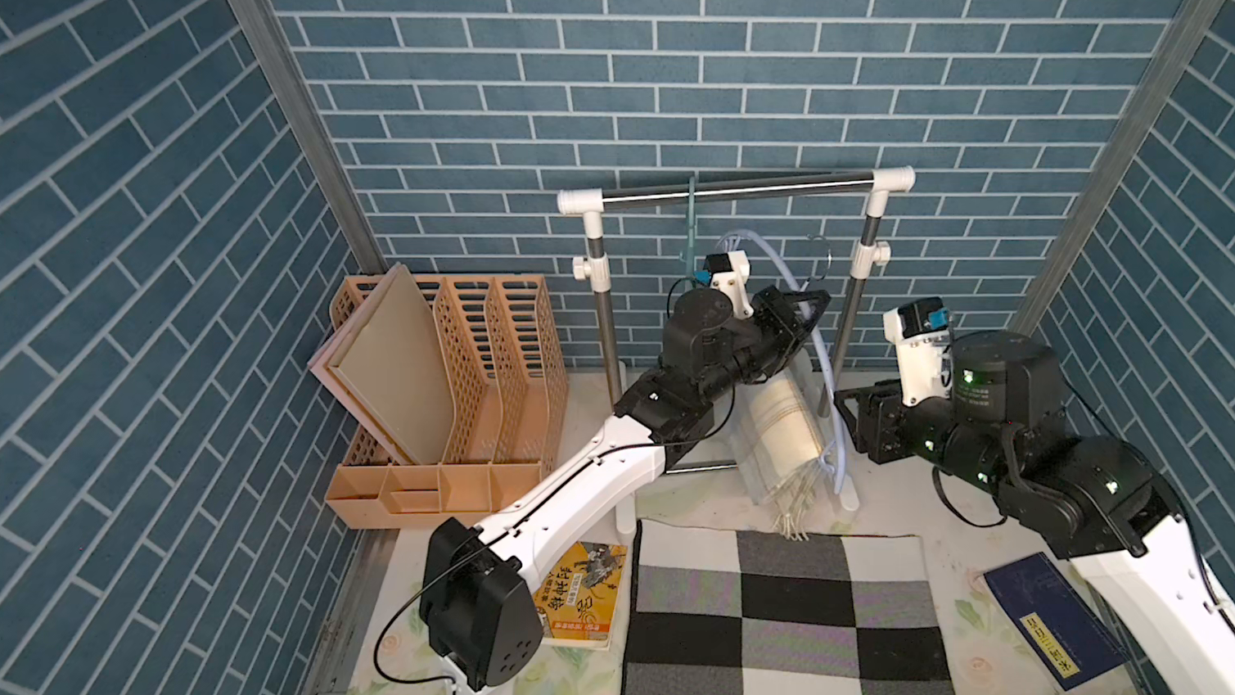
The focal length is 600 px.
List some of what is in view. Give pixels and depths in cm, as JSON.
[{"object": "beige folder board", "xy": [389, 355], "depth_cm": 94.9}]
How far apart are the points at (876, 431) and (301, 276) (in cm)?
83.7
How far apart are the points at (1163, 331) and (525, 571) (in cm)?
90.8
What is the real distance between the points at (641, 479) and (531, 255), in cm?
64.6
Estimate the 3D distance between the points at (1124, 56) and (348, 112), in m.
1.094
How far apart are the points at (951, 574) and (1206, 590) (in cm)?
57.9
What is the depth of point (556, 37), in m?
0.800
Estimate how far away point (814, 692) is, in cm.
83.6
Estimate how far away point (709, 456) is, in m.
1.100
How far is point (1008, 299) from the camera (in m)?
1.143
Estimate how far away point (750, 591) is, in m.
0.929
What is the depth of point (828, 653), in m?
0.870
